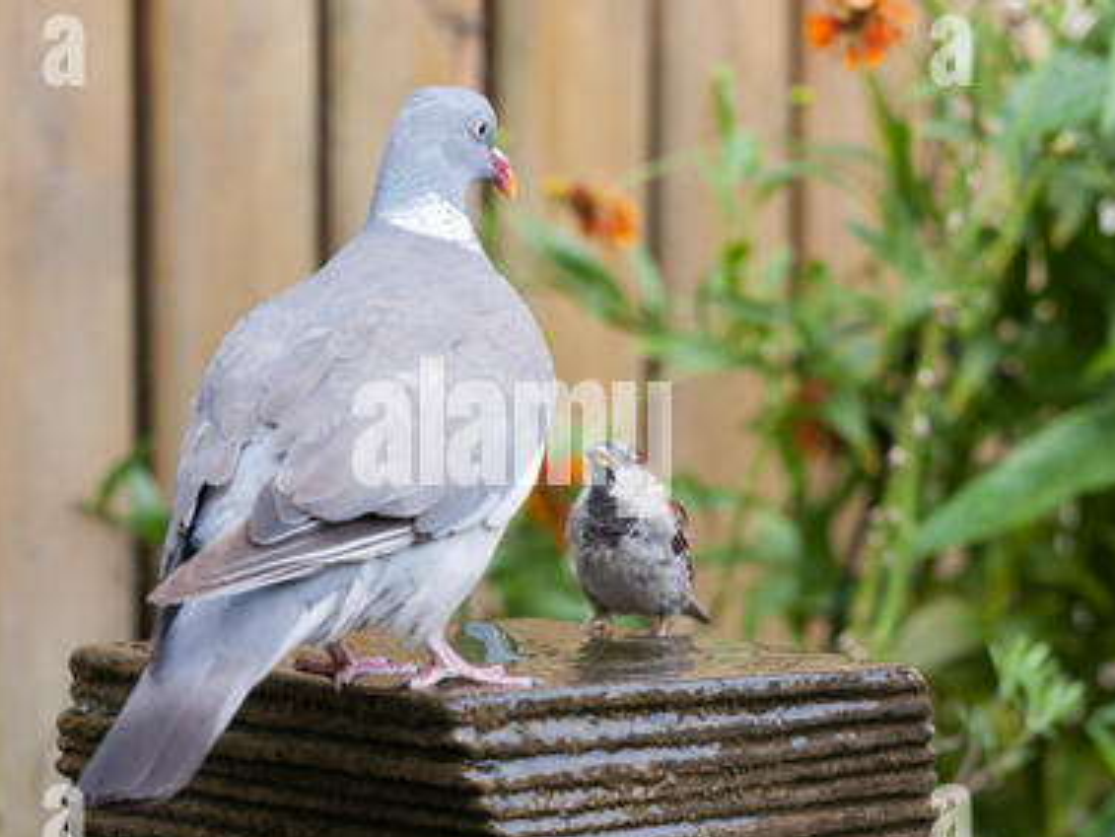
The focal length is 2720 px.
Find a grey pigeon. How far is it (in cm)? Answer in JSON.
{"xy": [309, 480], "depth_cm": 103.3}
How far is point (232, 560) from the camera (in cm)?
99.8
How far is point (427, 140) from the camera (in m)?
1.162
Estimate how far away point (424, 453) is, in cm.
107.6
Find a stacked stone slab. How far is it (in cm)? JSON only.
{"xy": [539, 776], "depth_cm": 105.0}
